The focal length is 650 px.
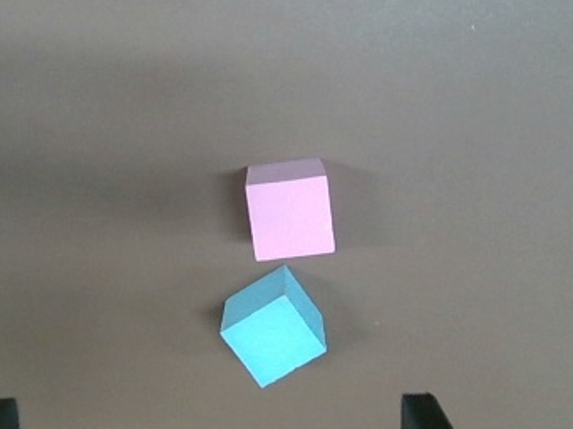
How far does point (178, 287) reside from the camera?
1.839ft

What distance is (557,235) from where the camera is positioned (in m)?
0.55

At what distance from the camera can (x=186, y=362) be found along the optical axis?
1.916 ft

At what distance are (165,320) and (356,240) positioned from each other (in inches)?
7.09

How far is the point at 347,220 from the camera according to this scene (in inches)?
21.42

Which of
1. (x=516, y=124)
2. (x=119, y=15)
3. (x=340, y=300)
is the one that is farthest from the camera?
(x=340, y=300)

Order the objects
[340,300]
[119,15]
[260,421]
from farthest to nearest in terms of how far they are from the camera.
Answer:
[260,421] → [340,300] → [119,15]

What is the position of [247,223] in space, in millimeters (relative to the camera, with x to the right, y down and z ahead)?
(-33, 7, 543)

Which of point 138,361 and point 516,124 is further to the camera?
point 138,361

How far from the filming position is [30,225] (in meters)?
0.54

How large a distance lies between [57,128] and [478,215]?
1.154 feet

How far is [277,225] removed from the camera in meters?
0.48

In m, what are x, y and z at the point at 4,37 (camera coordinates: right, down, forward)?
(-0.223, -0.139, 0.491)

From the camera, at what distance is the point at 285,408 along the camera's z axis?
0.60m

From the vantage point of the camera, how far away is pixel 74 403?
59.6 centimetres

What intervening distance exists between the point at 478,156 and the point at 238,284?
0.23m

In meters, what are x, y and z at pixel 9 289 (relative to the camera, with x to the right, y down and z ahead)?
(-0.242, 0.065, 0.559)

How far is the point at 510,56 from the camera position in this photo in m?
0.50

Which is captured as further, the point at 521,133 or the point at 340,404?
the point at 340,404

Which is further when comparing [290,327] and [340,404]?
[340,404]

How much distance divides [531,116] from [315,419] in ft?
1.06

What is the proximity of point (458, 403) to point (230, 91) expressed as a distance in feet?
1.12

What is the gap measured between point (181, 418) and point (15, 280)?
0.19 metres
